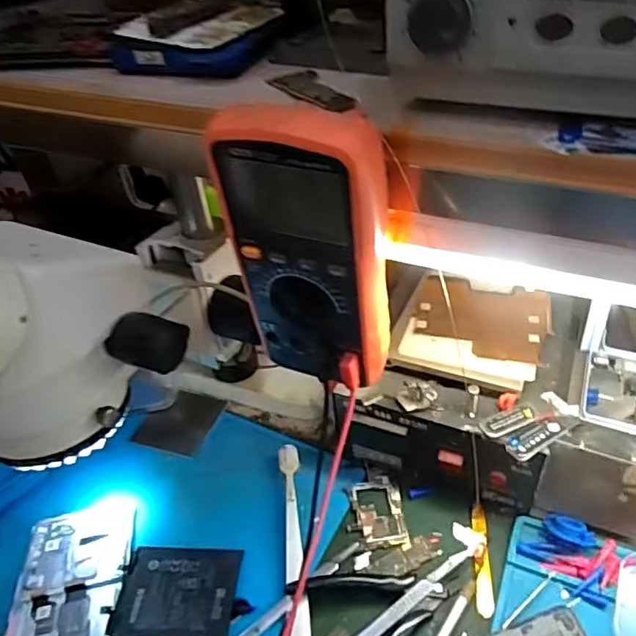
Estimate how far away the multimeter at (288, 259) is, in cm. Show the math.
Opposite edges: (297, 103), (302, 373)
Real size: about 15.5 cm
Apparent size = sqrt((302 - 297)^2 + (373 - 103)^2) = 270 px
Focal length: about 560 px
Distance = focal length * real size / apparent size = 560 * 15.5 / 270 = 32.1 cm
